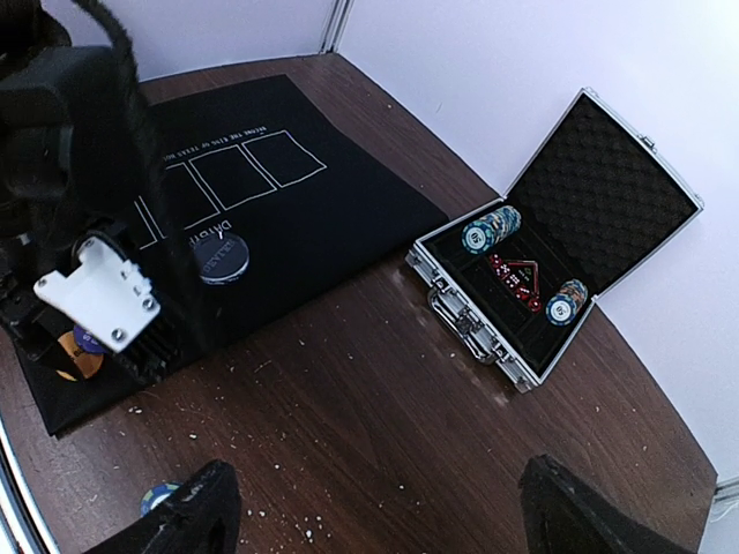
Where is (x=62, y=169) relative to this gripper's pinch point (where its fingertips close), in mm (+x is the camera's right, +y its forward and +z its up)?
(-119, 20, 94)

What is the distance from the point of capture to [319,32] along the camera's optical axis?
715 millimetres

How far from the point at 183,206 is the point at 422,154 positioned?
372 millimetres

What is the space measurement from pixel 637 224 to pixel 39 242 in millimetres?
576

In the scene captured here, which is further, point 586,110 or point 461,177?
point 461,177

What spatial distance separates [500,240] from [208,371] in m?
0.39

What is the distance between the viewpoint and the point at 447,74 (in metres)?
0.59

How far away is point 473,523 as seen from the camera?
304 mm

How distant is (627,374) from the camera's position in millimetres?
485

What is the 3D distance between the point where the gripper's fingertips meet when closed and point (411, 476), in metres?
0.26

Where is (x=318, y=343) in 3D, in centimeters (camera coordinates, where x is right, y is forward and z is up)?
(-5.3, 36.1, -6.5)

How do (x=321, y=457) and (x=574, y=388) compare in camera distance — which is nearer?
(x=321, y=457)

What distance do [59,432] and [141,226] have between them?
21.9cm

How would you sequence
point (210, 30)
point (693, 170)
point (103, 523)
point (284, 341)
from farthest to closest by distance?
point (210, 30), point (693, 170), point (284, 341), point (103, 523)

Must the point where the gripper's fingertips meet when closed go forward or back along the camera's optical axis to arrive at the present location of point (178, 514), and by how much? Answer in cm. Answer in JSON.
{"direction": "back", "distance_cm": 2.8}

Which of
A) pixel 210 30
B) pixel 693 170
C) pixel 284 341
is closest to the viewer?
pixel 284 341

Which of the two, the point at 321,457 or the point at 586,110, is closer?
the point at 321,457

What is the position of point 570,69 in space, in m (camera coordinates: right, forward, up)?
(0.272, 0.446, 0.283)

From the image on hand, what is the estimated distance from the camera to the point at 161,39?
498 mm

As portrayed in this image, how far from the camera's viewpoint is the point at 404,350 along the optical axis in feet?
1.28

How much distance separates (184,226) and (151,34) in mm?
387

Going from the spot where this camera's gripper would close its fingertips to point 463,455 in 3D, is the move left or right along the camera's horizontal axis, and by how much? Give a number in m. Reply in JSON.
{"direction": "right", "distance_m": 0.084}

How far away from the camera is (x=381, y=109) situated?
0.64 metres

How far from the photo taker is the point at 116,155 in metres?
0.13

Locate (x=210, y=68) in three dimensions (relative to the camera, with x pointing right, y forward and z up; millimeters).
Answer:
(-277, 562, 347)

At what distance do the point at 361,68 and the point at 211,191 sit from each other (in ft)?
1.54

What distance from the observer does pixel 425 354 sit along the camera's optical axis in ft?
1.29
